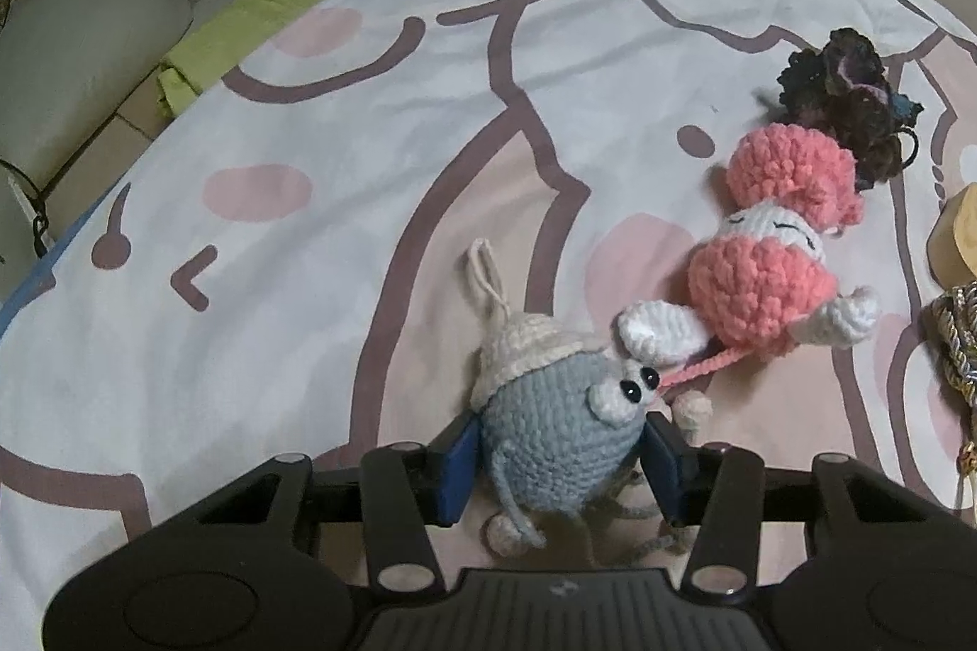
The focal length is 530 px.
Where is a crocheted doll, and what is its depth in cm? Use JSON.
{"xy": [561, 409], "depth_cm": 13.1}
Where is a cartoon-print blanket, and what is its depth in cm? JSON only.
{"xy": [546, 83], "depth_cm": 24.1}
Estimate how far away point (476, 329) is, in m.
0.19
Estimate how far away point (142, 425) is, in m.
0.14
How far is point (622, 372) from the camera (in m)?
0.14
